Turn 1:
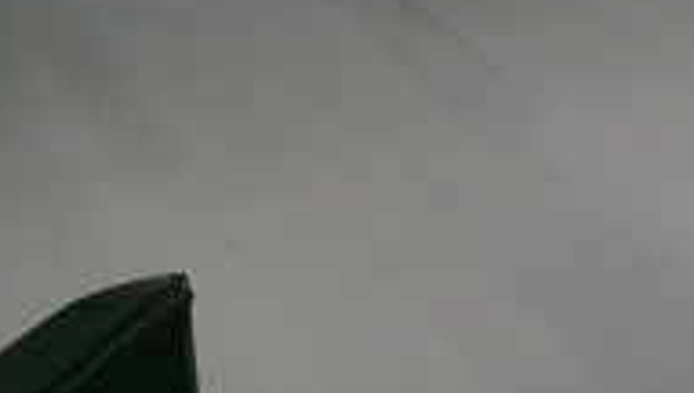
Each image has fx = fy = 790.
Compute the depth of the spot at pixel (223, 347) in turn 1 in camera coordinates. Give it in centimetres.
20.9 cm.
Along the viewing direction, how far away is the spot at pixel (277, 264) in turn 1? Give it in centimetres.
22.4 cm.
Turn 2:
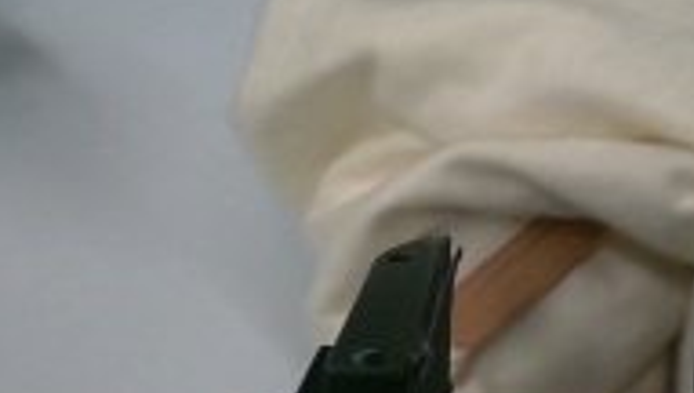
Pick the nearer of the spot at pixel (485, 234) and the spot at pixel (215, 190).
The spot at pixel (485, 234).
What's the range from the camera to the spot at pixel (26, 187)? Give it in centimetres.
28.4 cm.
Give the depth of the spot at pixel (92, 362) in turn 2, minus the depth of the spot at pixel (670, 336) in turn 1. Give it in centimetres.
4.9 cm.
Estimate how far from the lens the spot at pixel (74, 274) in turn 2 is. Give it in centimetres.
25.2 cm.
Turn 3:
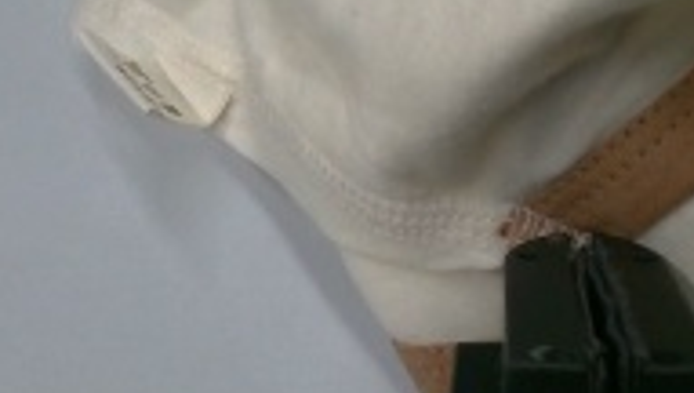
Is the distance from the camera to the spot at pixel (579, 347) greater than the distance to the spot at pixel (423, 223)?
No.
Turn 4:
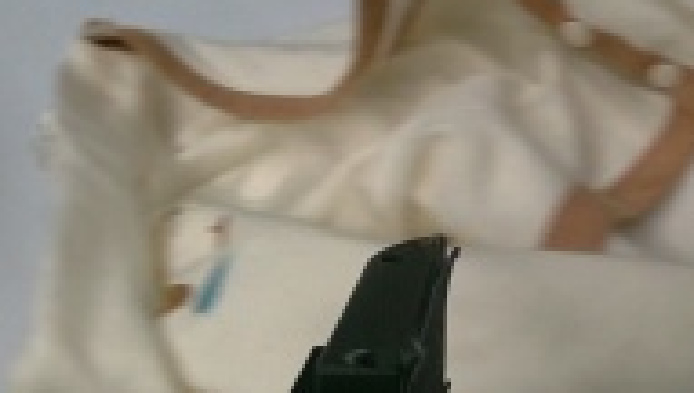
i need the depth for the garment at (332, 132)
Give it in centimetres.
25.0 cm.
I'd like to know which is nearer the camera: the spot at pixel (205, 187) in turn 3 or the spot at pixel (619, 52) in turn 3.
The spot at pixel (619, 52) in turn 3.
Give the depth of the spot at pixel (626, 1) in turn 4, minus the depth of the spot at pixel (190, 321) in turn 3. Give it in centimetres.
7.7 cm.
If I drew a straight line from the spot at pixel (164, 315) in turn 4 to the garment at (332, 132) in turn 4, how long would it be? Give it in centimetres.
7.4 cm.
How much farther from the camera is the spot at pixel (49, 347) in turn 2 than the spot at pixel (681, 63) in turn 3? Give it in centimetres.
15.3 cm.
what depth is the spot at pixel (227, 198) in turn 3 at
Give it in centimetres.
14.2 cm.
